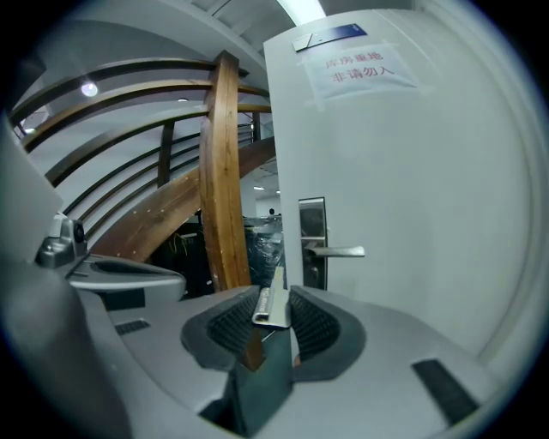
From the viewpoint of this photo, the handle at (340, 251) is 24.8 centimeters away.
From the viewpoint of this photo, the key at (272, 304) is 9.7 centimeters away.
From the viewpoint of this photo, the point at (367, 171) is 24.9 centimeters away.
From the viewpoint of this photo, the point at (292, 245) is 36.6 centimeters away.
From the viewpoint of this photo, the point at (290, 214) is 36.2 centimeters away.
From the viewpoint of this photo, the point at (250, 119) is 268.9 centimeters away.
